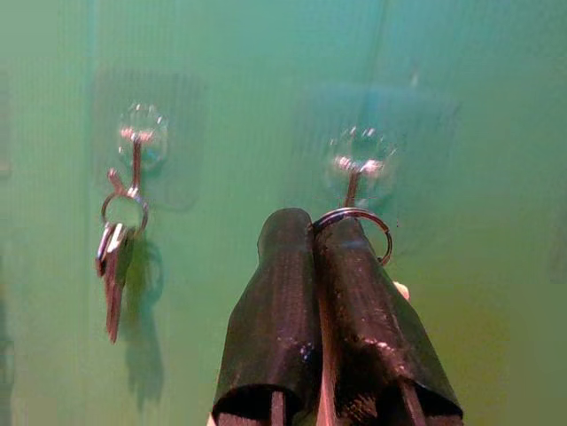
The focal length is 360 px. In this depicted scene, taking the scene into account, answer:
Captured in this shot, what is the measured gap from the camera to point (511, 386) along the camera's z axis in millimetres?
136

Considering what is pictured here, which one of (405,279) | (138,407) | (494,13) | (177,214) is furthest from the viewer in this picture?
(138,407)

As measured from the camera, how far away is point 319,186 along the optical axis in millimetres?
144

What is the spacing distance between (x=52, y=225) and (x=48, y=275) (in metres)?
0.029

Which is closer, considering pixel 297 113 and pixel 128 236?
pixel 297 113

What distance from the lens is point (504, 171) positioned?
125 millimetres

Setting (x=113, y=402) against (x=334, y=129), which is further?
(x=113, y=402)

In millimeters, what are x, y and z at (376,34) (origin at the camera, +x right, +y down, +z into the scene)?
(33, -63, 129)

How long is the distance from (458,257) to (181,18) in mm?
146

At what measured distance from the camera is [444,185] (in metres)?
0.131

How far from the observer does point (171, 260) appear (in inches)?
6.68

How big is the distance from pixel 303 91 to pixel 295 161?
0.027 metres

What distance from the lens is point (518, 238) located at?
0.417 ft

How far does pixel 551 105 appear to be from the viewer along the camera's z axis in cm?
11.7

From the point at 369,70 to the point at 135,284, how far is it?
14.5 centimetres

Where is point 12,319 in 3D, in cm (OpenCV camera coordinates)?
(-15.6, 6.4, 20.5)

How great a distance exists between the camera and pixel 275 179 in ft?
0.487

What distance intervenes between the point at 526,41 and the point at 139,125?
0.500 feet

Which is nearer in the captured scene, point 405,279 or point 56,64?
point 405,279

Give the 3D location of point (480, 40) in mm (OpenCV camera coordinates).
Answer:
(66, -57, 120)

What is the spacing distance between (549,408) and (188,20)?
20.5 cm

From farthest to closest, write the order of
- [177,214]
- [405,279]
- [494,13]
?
1. [177,214]
2. [405,279]
3. [494,13]

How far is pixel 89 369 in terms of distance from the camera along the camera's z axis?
7.70 inches
